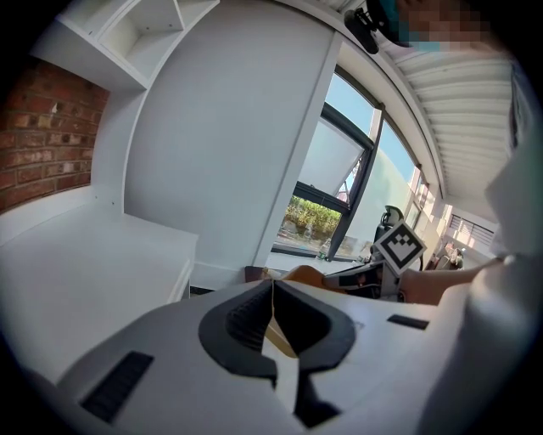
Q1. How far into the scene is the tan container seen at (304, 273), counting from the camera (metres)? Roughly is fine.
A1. Close to 0.26 m.

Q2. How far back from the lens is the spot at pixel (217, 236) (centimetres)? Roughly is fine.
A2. Looks like 82 cm.

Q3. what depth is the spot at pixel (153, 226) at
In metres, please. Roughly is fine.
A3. Its depth is about 0.40 m.

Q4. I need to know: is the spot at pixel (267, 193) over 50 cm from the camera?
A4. Yes

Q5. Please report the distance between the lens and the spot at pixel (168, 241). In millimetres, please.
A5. 369 mm.

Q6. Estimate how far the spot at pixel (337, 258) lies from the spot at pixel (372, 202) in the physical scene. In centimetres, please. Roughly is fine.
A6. The distance is about 90 cm.

